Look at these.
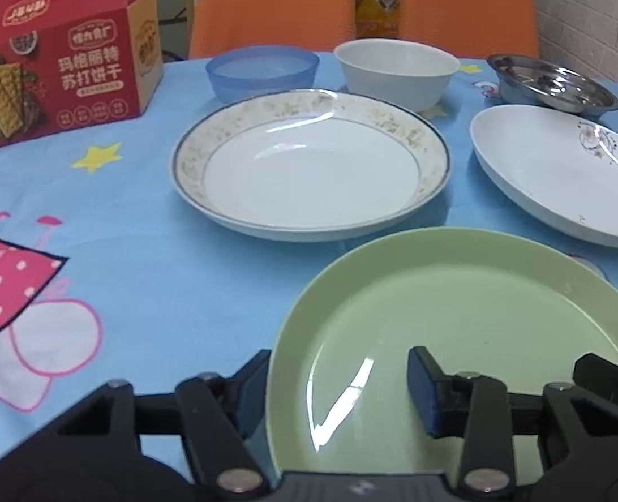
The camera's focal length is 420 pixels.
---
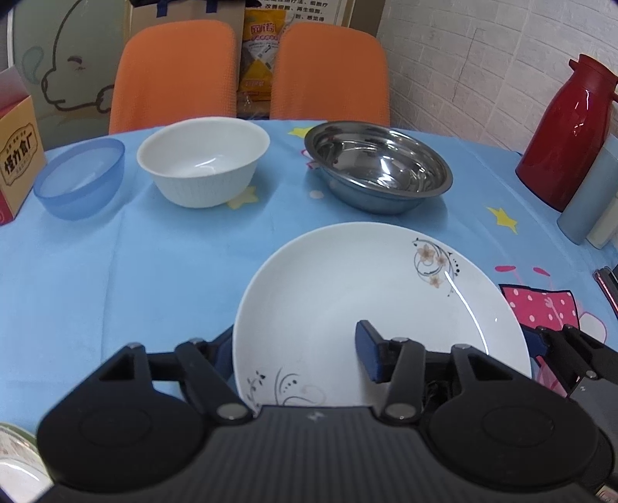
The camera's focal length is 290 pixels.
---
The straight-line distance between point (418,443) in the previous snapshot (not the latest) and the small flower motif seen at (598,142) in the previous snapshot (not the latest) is 12.4 in.
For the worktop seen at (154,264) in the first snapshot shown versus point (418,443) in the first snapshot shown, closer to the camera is point (418,443) in the first snapshot shown.
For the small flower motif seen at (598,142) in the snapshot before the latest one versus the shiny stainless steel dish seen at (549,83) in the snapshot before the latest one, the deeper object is the shiny stainless steel dish.
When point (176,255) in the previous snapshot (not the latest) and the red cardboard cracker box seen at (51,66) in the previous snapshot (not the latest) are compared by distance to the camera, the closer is point (176,255) in the previous snapshot (not the latest).
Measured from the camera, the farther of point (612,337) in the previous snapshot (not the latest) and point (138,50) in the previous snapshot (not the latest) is point (138,50) in the previous snapshot (not the latest).
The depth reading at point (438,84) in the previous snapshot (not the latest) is 12.6 in.
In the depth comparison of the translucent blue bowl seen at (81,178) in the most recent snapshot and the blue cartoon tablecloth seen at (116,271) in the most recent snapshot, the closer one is the blue cartoon tablecloth.
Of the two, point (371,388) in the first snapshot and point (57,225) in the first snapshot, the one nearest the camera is point (371,388) in the first snapshot.
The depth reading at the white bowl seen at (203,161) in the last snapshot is 10.3 in.
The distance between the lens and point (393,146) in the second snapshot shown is 11.4 in.
